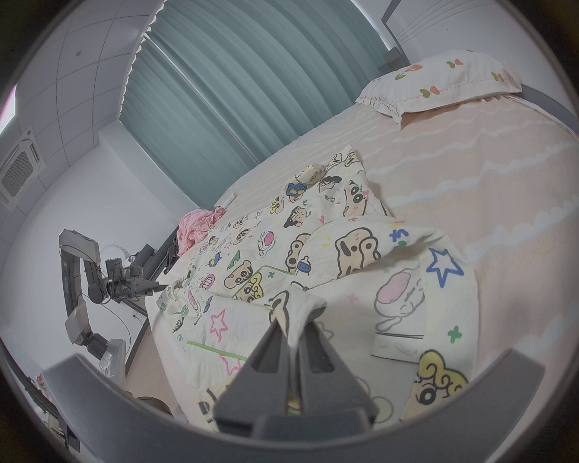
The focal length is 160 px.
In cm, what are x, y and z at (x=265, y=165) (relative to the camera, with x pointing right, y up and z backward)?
(-16.9, 46.7, -105.2)

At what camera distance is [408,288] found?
8.4 cm

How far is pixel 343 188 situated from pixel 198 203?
2885mm

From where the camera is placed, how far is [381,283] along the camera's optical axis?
0.102 m

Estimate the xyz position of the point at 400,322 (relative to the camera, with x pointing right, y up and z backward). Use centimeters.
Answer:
(6.9, -5.6, -7.4)

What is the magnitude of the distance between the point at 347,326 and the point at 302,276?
0.220 feet

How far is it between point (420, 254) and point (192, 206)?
305.0 centimetres

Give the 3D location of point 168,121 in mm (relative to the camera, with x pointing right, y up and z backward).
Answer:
(-1582, 1446, -1452)

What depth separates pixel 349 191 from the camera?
6.47 inches

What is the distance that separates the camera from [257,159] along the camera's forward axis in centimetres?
165.3

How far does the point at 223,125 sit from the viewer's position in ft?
4.687

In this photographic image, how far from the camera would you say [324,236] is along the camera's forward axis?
0.147 m

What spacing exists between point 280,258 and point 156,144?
114.58 inches

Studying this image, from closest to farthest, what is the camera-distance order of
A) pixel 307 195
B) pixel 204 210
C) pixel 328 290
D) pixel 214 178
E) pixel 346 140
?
1. pixel 328 290
2. pixel 307 195
3. pixel 346 140
4. pixel 204 210
5. pixel 214 178

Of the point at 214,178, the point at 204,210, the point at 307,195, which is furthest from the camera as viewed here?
the point at 214,178

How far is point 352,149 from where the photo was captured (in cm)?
25.8

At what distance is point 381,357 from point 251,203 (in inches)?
20.00

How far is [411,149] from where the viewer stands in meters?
0.180

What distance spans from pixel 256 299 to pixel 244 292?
0.019 metres

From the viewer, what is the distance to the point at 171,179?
2.217m

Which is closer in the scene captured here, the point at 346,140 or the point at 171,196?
the point at 346,140

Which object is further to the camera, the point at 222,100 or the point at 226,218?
the point at 222,100
